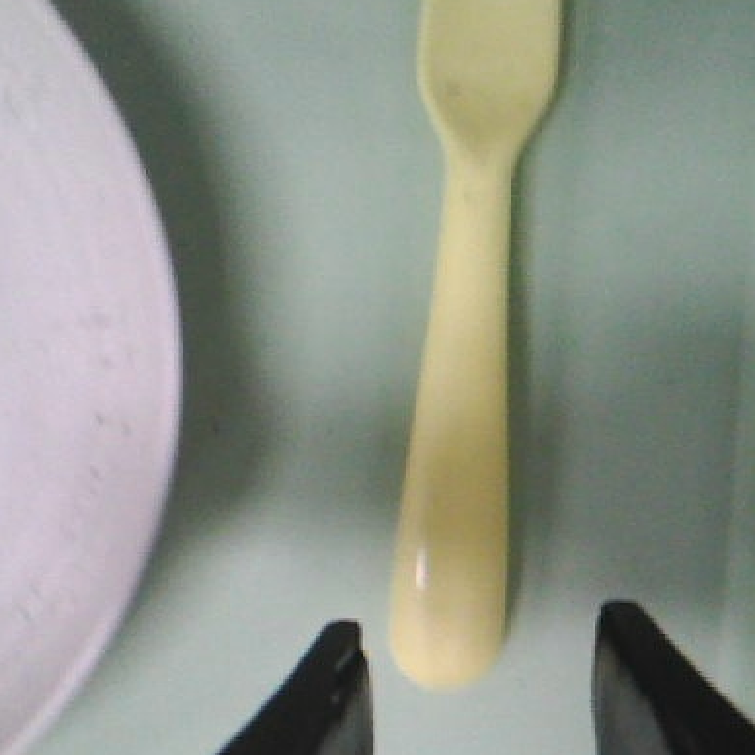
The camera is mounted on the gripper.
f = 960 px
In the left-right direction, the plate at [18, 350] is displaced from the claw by 85 mm to the left.
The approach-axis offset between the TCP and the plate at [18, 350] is 69 mm.
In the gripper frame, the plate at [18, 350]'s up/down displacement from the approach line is 22 mm up.
